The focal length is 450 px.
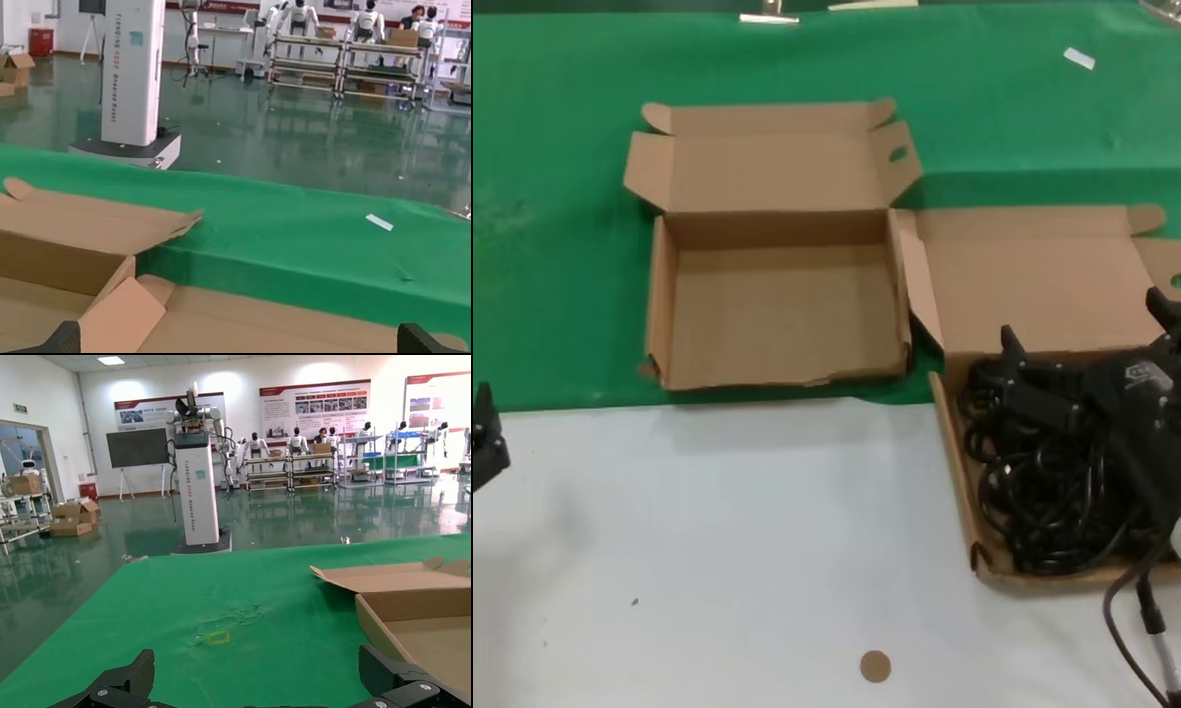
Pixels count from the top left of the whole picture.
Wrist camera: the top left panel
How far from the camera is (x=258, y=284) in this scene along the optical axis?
1.650 feet

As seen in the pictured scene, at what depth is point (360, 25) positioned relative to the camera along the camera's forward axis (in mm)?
5824

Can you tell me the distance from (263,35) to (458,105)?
271.7 centimetres

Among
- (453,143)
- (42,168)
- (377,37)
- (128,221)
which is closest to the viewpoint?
(128,221)

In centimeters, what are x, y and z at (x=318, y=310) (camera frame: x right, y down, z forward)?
(8.5, 13.9, 48.7)

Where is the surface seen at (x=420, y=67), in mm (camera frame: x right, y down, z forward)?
(2357, -1395, 5834)

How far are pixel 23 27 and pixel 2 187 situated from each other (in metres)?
6.55

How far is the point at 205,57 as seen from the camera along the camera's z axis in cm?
652.6

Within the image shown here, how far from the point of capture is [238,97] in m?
5.48

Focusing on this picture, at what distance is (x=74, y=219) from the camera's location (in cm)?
57.7

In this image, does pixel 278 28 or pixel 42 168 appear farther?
pixel 278 28

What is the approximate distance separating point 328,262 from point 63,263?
30.4 cm

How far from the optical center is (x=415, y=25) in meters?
5.96

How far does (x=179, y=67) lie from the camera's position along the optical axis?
6317mm

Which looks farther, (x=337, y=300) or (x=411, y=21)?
(x=411, y=21)

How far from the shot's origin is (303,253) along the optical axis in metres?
0.57

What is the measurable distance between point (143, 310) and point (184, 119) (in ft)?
13.11
